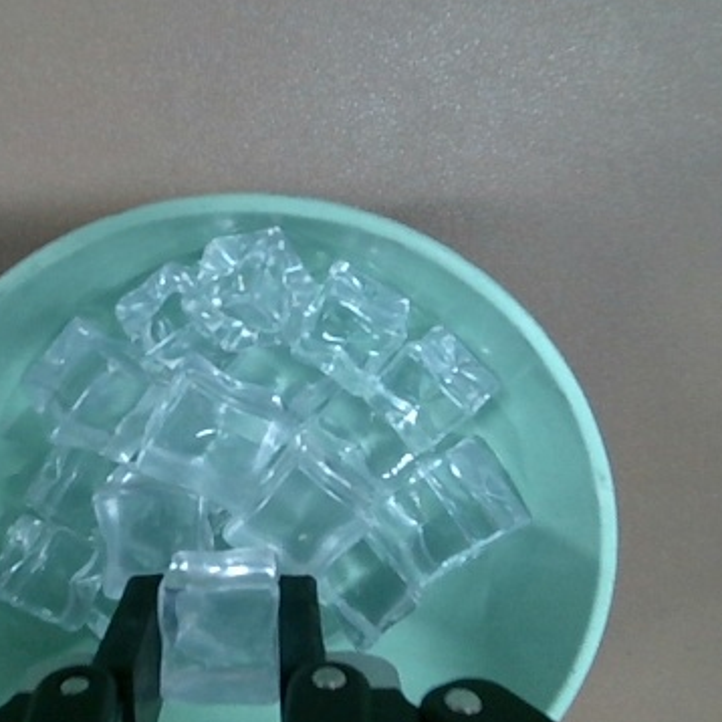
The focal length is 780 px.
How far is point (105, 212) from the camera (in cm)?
18.3
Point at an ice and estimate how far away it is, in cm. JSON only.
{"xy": [220, 595], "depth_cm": 14.6}
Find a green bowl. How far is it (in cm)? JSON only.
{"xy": [517, 616], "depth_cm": 15.9}
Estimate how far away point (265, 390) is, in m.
0.162
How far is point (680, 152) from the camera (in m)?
0.178
